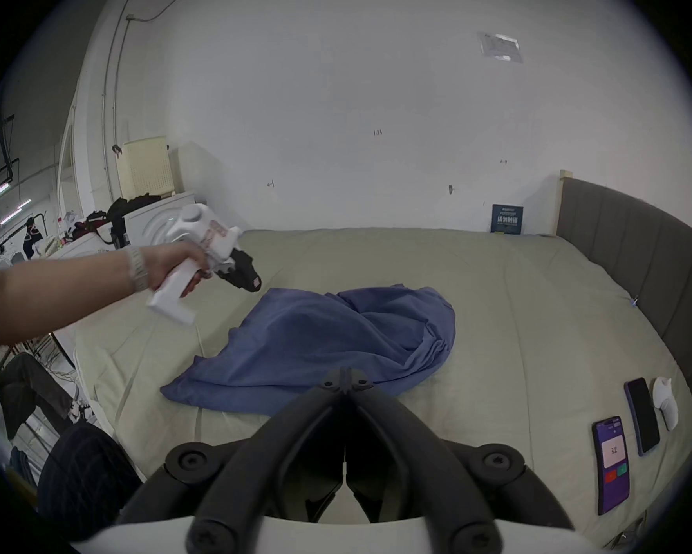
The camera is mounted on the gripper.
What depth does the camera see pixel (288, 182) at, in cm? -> Its depth is about 116.1 cm.
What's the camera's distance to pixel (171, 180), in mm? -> The camera is 1222 mm from pixel (171, 180).
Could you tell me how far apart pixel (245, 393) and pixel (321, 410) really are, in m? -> It comes to 0.291 m.
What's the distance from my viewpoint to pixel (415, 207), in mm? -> I'd say 1037 mm.
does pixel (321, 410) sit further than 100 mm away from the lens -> no
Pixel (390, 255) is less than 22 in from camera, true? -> no
